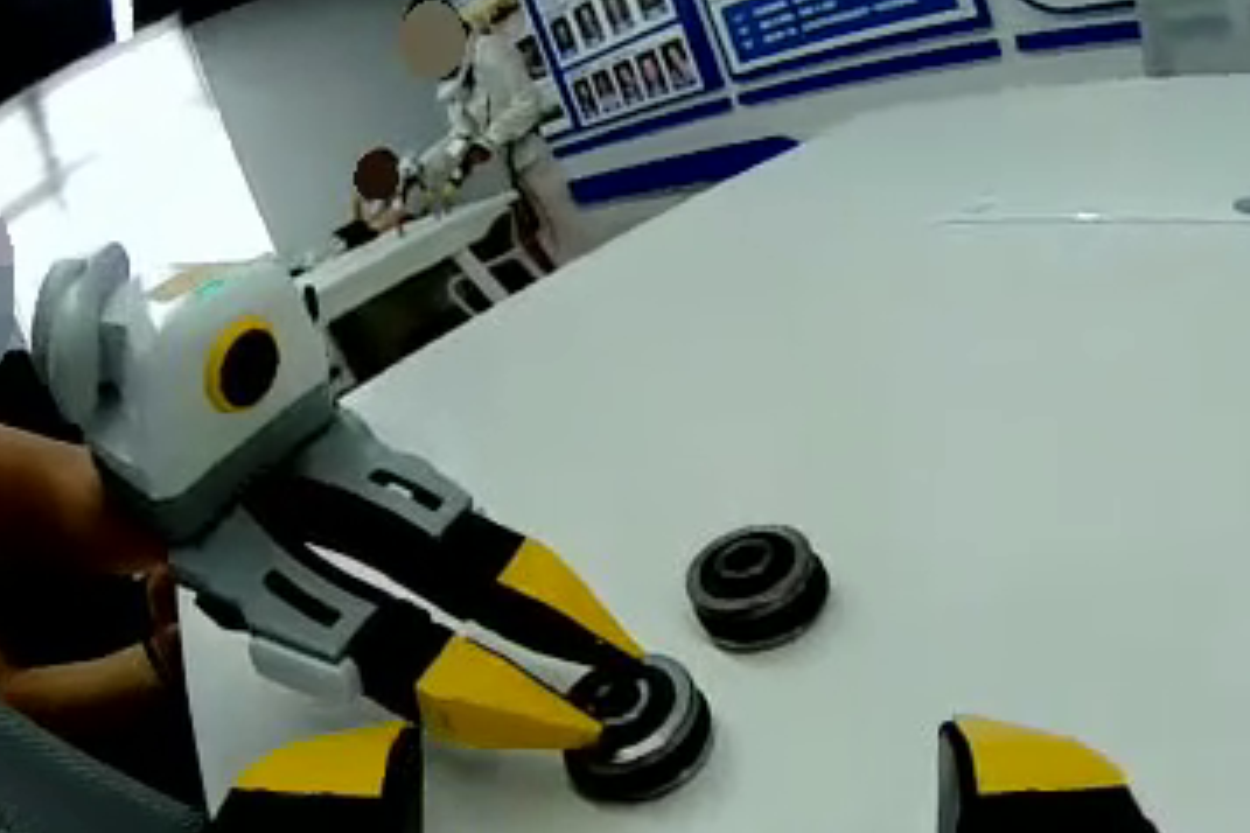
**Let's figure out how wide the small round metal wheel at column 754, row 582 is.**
4.0cm

